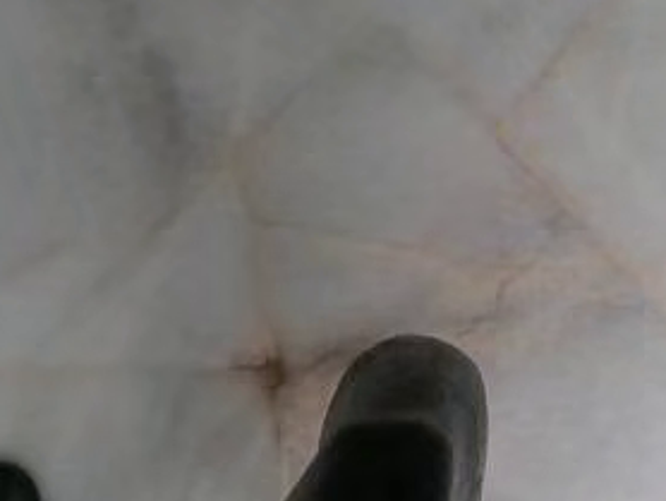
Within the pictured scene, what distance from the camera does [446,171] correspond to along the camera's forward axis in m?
0.66

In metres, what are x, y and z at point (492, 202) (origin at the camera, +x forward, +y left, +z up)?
(0.651, -0.107, 0.032)

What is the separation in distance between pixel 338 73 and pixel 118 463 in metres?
0.30

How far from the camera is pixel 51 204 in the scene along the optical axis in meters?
0.69

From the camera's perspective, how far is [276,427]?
0.65 m

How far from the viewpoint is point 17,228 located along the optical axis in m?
0.69

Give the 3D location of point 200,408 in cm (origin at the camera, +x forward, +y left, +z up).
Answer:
(65.6, 8.7, -10.6)

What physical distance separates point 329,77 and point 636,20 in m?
0.21

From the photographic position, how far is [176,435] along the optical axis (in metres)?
0.66

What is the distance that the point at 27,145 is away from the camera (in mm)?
695

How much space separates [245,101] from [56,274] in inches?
6.70

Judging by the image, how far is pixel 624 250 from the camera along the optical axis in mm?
635

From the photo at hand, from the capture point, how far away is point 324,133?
2.200 ft

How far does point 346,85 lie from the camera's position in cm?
67.3

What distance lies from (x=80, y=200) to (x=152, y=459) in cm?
17.9

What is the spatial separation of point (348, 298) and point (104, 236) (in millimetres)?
168

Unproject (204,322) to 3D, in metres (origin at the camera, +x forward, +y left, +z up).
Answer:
(0.663, 0.084, -0.049)

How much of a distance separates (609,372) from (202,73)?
0.34 m
